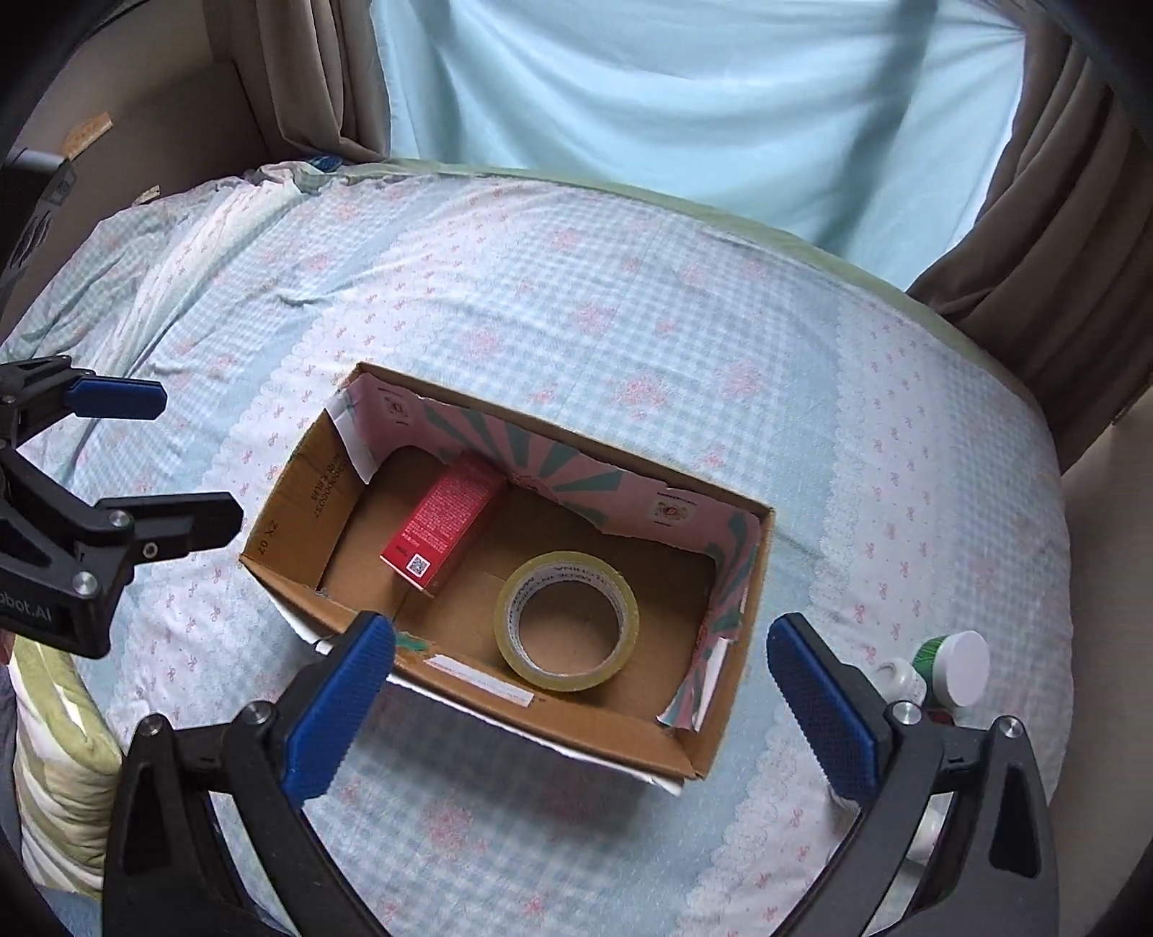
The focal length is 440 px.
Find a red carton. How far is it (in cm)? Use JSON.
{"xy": [440, 520], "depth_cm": 30.7}
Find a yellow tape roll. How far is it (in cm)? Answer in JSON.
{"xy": [566, 622], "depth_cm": 32.1}
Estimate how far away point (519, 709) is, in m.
0.216
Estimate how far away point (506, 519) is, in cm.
35.0
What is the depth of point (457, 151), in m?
0.823
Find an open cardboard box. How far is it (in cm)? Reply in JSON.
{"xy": [288, 520], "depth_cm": 26.8}
